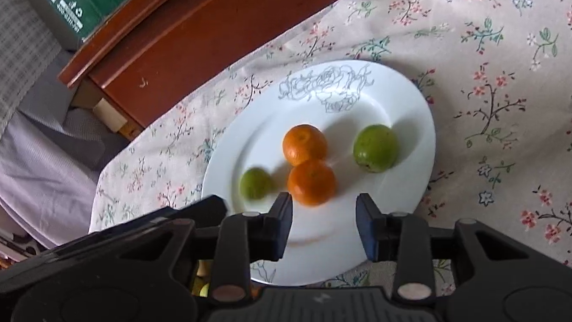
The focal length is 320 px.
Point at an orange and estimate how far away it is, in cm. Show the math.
Position in the image: (312, 184)
Edge pixels: (301, 163), (321, 203)
Apparent size = sqrt((321 - 301)^2 + (203 - 163)^2) = 45 px
True size: about 3.1 cm
Distance from the camera = focal length * true size / apparent size = 320 * 3.1 / 45 = 22.0 cm
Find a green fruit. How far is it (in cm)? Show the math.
Position in the image: (375, 146)
Edge pixels: (376, 124), (376, 172)
Apparent size = 172 - 124 = 48 px
True size: about 3.1 cm
Distance from the camera = focal length * true size / apparent size = 320 * 3.1 / 48 = 20.7 cm
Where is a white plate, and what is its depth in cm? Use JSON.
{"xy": [340, 98], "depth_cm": 27.7}
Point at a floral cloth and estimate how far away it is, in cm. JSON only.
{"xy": [538, 73], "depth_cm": 19.6}
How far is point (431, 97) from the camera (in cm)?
23.8
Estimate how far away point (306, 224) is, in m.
0.213
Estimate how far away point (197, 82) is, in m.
0.393
